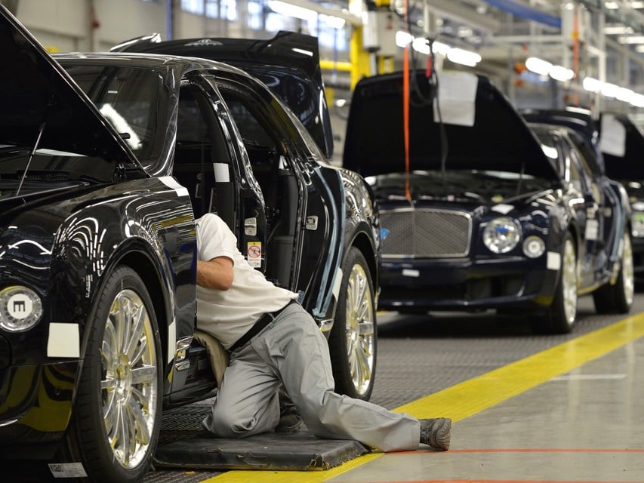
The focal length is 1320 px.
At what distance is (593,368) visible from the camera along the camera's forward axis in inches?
317

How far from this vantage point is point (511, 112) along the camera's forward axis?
10.1m

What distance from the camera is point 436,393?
708 cm

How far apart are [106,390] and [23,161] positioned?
104cm

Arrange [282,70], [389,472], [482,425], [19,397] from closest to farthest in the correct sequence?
[19,397] < [389,472] < [482,425] < [282,70]

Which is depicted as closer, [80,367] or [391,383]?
[80,367]

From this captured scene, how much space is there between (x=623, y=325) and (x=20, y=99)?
770 cm

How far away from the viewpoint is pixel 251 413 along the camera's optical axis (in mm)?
5362

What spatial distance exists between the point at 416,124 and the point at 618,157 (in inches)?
219

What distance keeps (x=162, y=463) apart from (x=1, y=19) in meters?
1.83

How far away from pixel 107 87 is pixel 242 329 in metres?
1.13

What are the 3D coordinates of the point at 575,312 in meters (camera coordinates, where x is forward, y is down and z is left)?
(11.89, 0.64, -2.29)

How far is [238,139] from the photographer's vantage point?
568cm

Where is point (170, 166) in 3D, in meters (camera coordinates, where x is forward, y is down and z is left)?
(4.95, -0.28, 0.57)

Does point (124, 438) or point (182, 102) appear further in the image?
point (182, 102)

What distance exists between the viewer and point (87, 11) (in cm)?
1870

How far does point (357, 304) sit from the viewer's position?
6650 mm

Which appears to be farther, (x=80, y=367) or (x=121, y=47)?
(x=121, y=47)

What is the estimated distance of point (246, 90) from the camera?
20.1 feet

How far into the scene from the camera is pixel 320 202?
6.25 m

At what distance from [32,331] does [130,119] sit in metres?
1.50

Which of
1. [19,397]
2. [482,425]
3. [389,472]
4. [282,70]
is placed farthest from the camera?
[282,70]

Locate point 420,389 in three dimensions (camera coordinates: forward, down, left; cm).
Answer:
(729, 82, -55)
